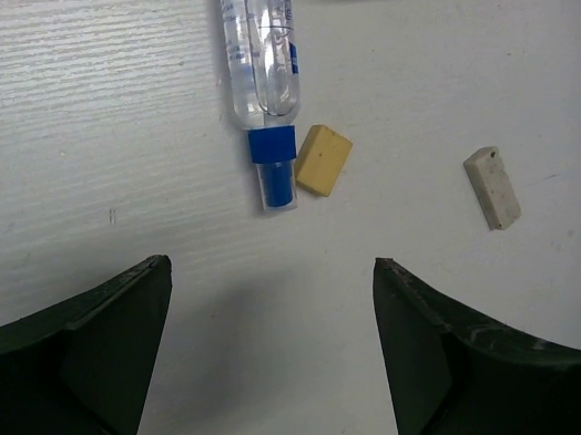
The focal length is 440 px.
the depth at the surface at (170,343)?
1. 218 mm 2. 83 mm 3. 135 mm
1.

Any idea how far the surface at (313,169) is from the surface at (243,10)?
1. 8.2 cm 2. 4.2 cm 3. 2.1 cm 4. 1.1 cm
1.

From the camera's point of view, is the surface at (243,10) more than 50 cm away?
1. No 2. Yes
1.

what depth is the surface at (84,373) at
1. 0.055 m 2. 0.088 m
2.

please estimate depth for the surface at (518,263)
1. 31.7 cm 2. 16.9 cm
1.

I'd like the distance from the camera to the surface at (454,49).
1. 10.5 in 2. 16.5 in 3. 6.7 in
1.

